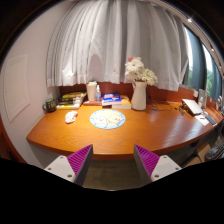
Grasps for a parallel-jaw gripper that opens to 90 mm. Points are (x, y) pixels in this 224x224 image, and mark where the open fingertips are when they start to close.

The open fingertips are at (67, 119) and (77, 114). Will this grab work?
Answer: No

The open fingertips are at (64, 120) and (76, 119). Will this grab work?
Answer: Yes

